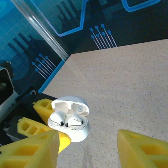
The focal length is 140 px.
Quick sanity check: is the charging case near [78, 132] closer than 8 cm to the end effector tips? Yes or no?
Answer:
Yes.
